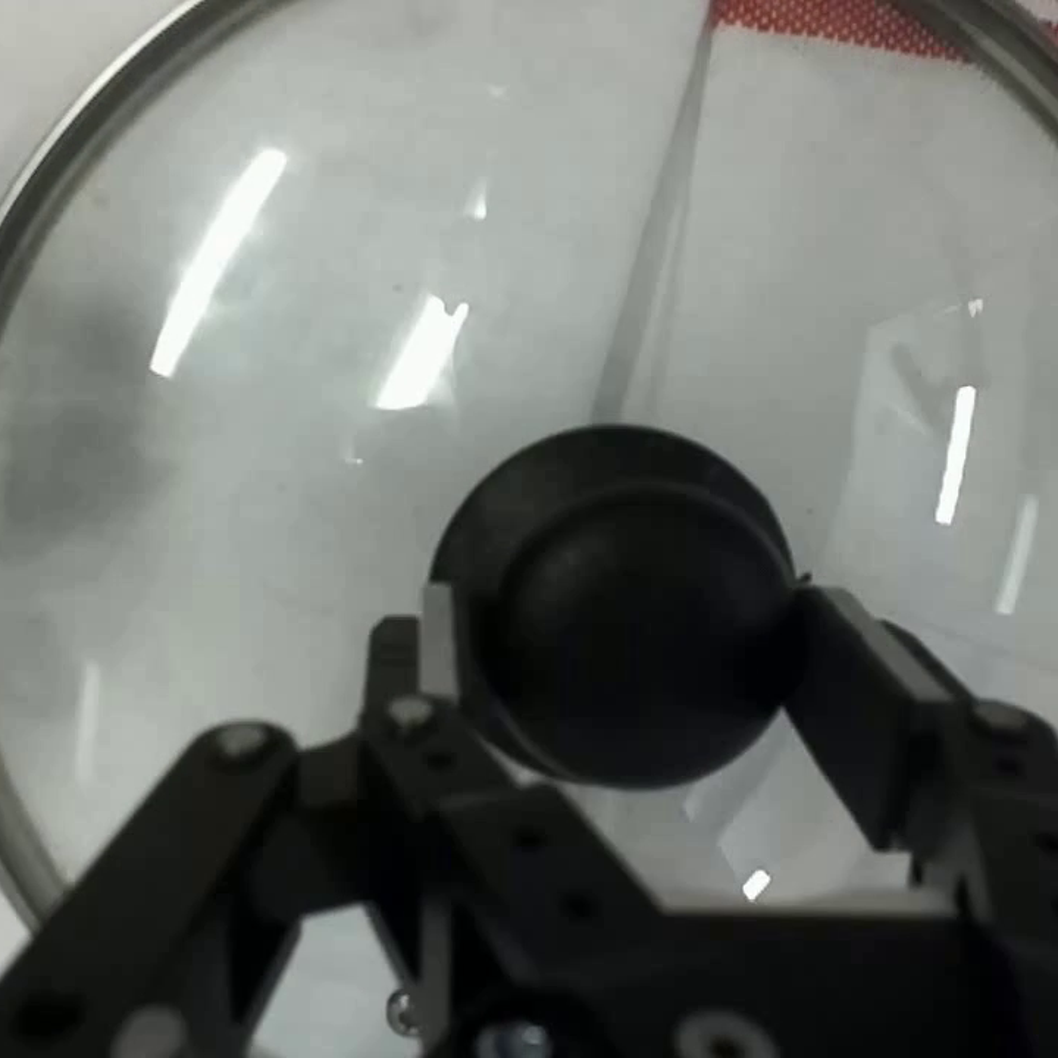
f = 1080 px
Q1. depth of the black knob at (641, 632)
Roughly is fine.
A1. 15 cm

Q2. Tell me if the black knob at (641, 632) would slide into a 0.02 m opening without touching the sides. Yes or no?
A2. No

